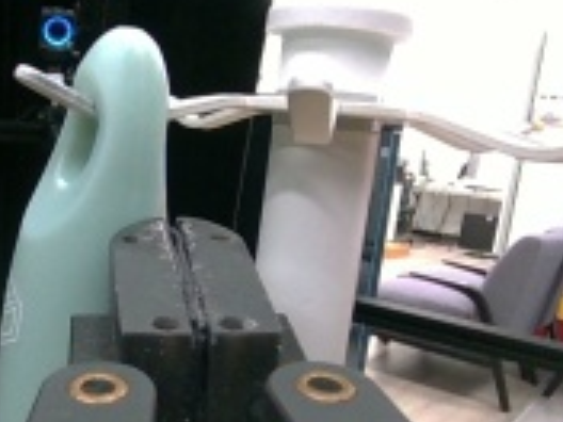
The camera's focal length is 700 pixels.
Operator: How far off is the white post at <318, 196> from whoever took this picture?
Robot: 0.13m
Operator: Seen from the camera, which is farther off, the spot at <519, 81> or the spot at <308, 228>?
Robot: the spot at <519, 81>
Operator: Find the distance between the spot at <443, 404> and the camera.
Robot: 3.07m
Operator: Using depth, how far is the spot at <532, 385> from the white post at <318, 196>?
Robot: 3.56m
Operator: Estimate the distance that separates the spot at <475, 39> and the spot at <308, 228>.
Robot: 4.93m
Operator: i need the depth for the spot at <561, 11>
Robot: 4.62m
